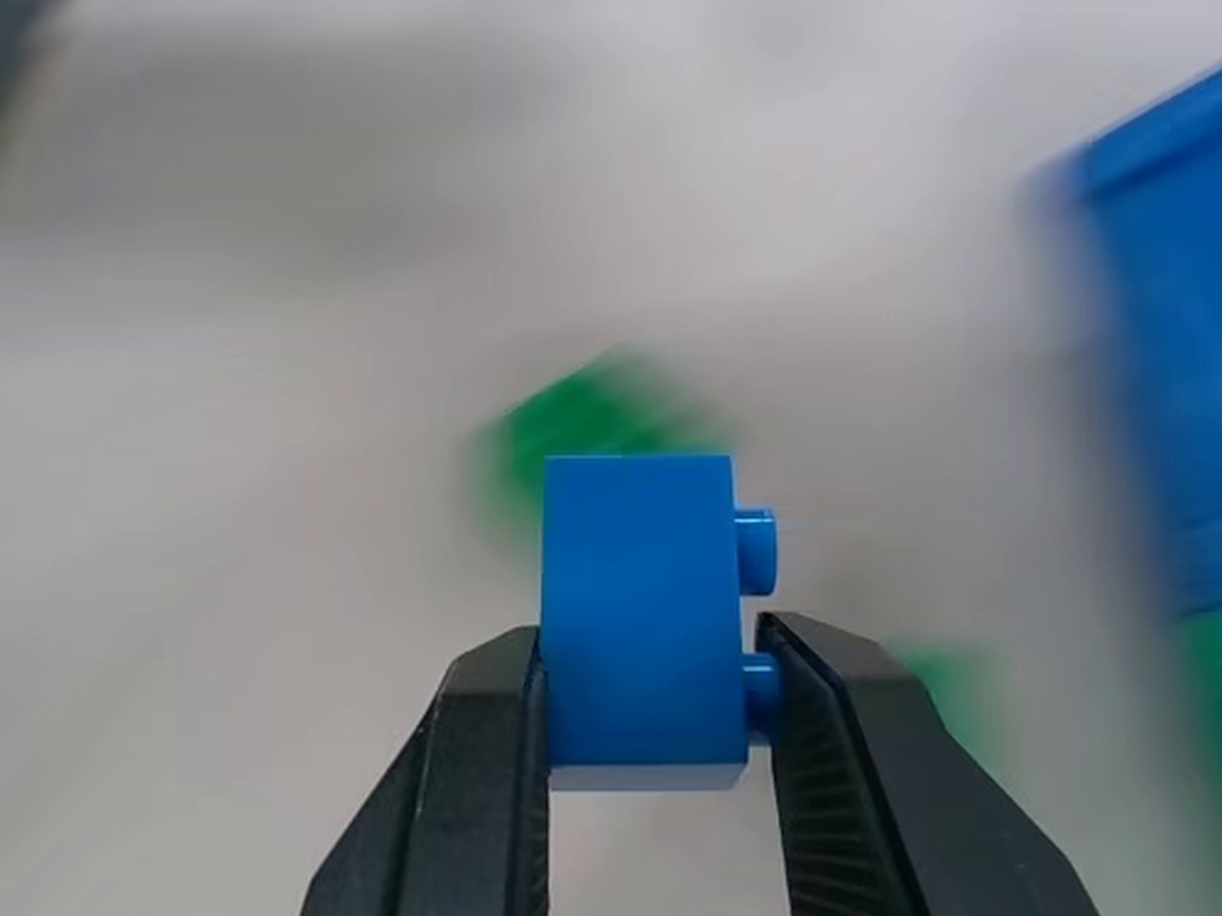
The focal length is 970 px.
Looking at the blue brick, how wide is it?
Approximately 19 mm
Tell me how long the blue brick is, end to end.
Approximately 34 mm
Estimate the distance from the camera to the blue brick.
Approximately 93 mm
